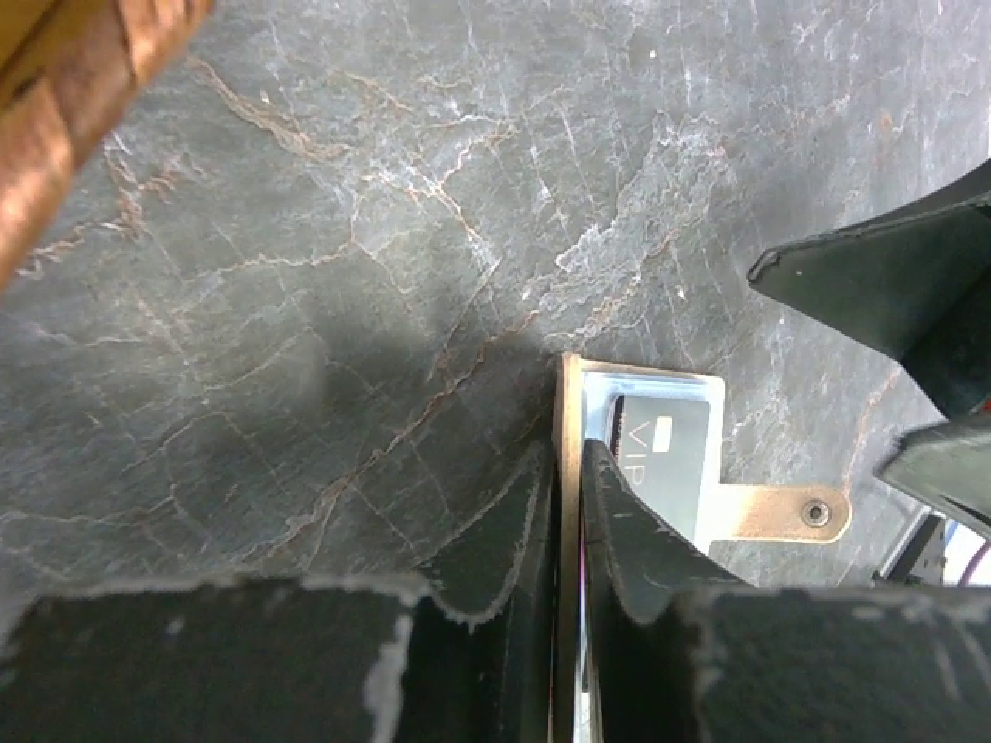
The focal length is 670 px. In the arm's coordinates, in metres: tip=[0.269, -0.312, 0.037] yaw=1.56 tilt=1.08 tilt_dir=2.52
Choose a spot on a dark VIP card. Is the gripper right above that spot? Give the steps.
Dark VIP card: at (660, 426)
Going straight down, the gripper lands at: (484, 441)
Offset right in the image ≈ 0.062 m
Offset up in the image ≈ -0.002 m
Image right, in the arm's axes = (cos(yaw), sin(yaw)) = (cos(1.56), sin(1.56)) = (0.011, 1.000)
Image up, in the arm's axes = (-sin(yaw), cos(yaw)) = (-1.000, 0.011)
Move = offset right * image right + offset up * image up = 0.062 * (0.011, 1.000) + (-0.002) * (-1.000, 0.011) = (0.003, 0.062) m
Goal = tip + move = (0.269, -0.312) + (0.003, 0.062) = (0.272, -0.250) m
Distance to move = sqrt(0.003^2 + 0.062^2) = 0.062 m
Lined up (within 0.02 m)? 0.062 >= 0.02, so no
